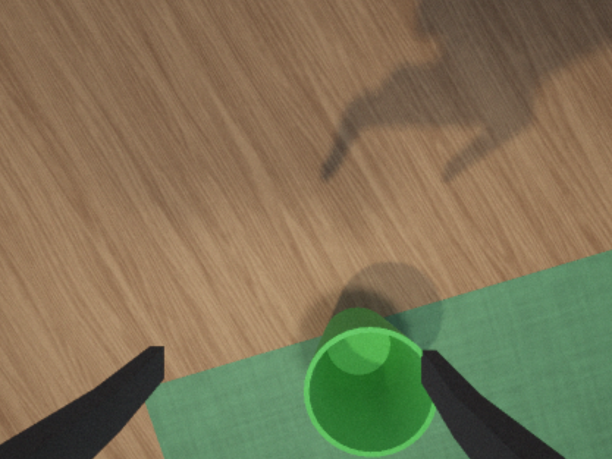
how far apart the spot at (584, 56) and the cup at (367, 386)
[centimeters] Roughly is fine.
Roughly 28 centimeters.
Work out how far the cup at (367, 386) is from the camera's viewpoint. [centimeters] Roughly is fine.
31 centimeters from the camera.
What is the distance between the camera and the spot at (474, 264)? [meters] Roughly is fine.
The spot at (474, 264) sits about 0.32 meters away.
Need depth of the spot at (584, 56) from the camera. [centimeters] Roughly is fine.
30 centimeters from the camera.
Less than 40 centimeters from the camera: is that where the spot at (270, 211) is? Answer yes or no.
Yes
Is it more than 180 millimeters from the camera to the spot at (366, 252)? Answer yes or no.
Yes
